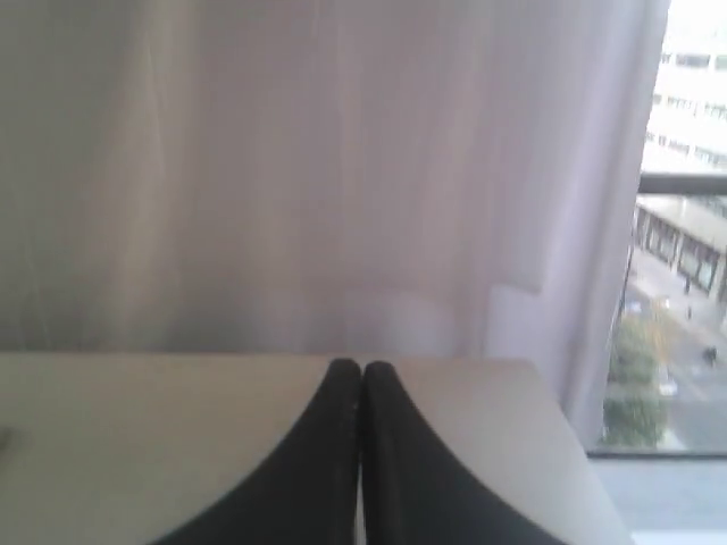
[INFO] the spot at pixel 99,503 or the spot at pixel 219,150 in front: The spot at pixel 99,503.
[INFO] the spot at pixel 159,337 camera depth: 34.3 inches.
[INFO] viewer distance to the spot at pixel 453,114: 29.9 inches.
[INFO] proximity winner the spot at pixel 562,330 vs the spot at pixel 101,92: The spot at pixel 101,92.
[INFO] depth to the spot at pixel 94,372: 30.0 inches.
